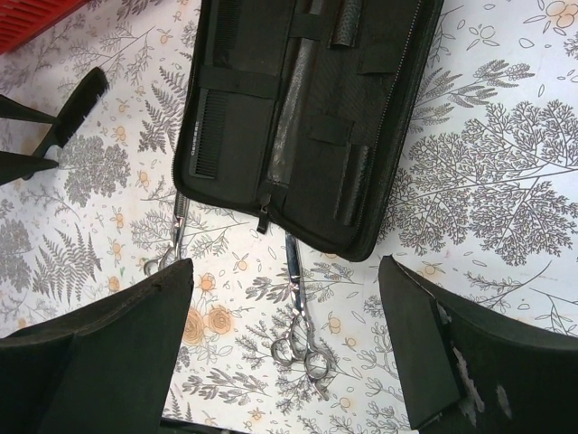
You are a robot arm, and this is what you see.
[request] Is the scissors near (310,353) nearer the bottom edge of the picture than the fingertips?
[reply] yes
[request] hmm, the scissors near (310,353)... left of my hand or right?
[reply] right
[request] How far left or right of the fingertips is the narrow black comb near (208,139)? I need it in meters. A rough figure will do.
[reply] left by 0.07m
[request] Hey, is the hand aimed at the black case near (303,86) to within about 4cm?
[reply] yes
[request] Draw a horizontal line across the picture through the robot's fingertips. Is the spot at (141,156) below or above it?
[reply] above
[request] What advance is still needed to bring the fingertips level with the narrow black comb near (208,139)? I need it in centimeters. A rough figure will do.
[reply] approx. 18cm
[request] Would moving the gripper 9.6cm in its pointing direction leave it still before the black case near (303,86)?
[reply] yes
